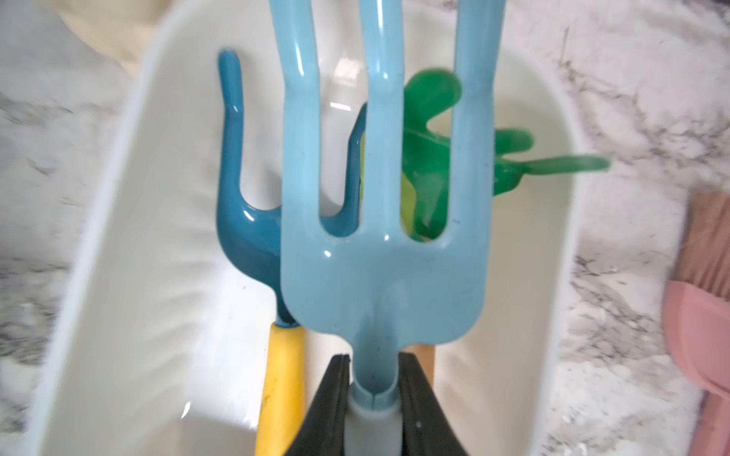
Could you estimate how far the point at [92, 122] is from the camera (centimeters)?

14.2 centimeters.

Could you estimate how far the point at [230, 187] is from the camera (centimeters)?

10.9 centimeters.

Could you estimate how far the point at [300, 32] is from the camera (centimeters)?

8.1 centimeters.

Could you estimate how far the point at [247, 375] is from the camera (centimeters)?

14.1 centimeters.

